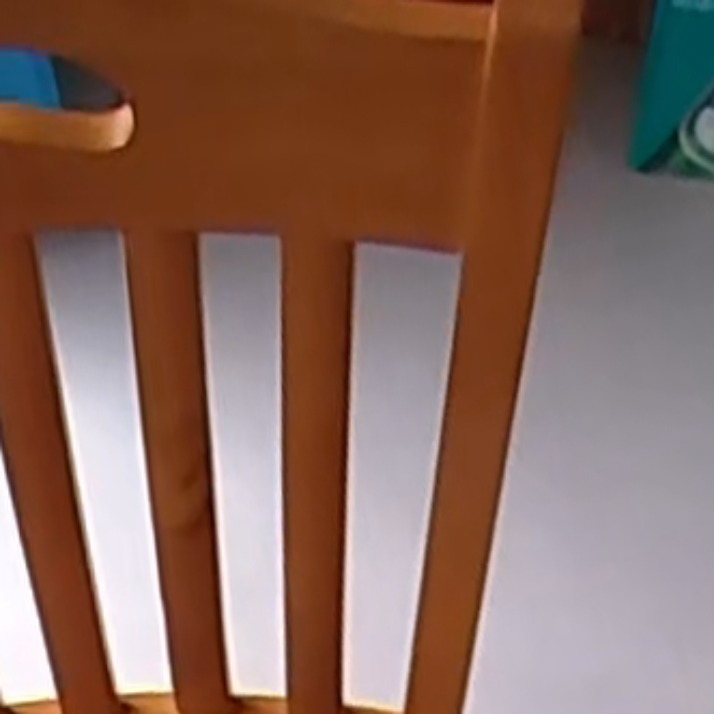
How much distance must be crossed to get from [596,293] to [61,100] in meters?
1.09

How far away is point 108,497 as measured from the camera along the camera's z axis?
28.18 inches

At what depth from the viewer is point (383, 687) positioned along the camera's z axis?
777mm

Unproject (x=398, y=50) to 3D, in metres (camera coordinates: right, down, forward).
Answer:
(0.013, -0.096, 0.494)

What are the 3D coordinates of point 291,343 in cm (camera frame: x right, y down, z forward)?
(-2.6, -0.6, 63.1)

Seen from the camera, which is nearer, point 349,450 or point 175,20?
point 175,20

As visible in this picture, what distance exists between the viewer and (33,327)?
62.9cm

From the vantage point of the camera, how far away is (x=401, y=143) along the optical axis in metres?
0.53

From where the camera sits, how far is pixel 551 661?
151.4cm

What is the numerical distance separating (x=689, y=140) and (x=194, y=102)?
1208 millimetres

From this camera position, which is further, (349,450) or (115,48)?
(349,450)

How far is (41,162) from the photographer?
557mm

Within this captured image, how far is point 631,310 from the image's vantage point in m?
1.61

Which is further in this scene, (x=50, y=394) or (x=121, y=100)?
(x=50, y=394)

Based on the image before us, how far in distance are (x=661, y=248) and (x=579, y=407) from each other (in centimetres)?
20.2

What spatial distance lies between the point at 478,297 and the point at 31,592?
0.28 metres

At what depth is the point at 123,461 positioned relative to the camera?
70.2 cm

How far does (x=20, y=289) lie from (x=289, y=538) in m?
0.18

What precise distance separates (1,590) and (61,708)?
0.273 feet

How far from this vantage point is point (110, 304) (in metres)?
0.63

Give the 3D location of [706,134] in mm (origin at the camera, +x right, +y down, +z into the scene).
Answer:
(363, -232, 1660)
